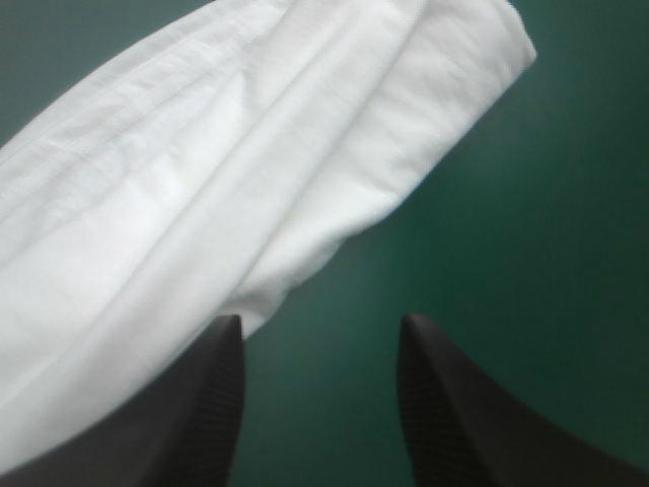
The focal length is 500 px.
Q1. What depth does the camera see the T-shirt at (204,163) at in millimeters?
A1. 249 mm.

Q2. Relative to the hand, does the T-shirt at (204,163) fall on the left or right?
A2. Left.

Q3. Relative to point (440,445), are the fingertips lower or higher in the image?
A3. Higher.

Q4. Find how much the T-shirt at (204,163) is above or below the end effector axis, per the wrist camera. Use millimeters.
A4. 9 mm up.

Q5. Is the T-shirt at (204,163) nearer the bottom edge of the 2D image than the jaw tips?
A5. No.

